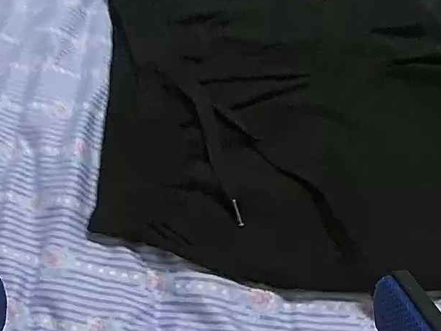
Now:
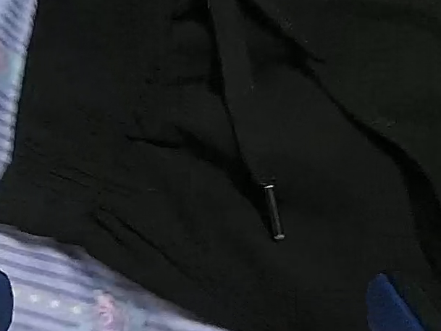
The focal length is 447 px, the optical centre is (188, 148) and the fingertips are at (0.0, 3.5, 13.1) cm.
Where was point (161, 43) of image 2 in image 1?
[175, 139]
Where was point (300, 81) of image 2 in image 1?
[251, 153]
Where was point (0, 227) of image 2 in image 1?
[93, 236]
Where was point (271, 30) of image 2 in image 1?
[234, 128]
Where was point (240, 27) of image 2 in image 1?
[216, 130]
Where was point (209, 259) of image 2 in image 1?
[208, 241]
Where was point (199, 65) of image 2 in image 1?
[197, 149]
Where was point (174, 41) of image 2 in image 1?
[183, 137]
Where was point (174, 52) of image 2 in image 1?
[184, 143]
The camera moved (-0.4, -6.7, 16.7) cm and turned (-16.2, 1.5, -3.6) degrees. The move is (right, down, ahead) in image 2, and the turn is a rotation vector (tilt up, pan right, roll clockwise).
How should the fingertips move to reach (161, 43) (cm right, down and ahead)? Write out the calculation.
Same point in image 1: (175, 139)
Lens distortion: too large to triangulate
Depth ≈ 19.5 cm
Right of the camera = (x − centre x) × depth ÷ focal length = (161 − 188) × 19.5 ÷ 447 = -1.2 cm
Down from the camera = (y − centre y) × depth ÷ focal length = (43 − 148) × 19.5 ÷ 447 = -4.6 cm
From the fingertips = (right, down, depth) − fingertips = (-1.2, -4.6, 19.5) − (0.0, 3.5, 13.1) = (-1.2, -8.1, 6.4) cm
Is that point where the fingertips would close? no
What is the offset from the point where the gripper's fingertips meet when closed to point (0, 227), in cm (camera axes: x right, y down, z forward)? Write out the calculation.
Same point in image 1: (93, 236)
Lens distortion: significant, but it mostly cancels in the depth
Corrected for the turn = (93, 236) rotated by (16.2, -1.5, 3.6) degrees = (81, 102)
Shift in y = 102 − 227 = -125 px
Pixels from centre = 102 − 148 = -46 px
Depth = (focal length × move down − pixels from centre × move ahead) ÷ shift = (447 × (-6.7) − (-46) × 16.7) ÷ (-125) = (-2994.9 − (-768.2)) ÷ (-125) = -2226.7 ÷ (-125) = 17.8 cm
Right of the camera ≈ -8.1 cm
Down from the camera ≈ 3.4 cm
From the fingertips = (right, down, depth) − fingertips = (-8.1, 3.4, 17.8) − (0.0, 3.5, 13.1) = (-8.1, -0.1, 4.7) cm
Is that point where the fingertips would close? no
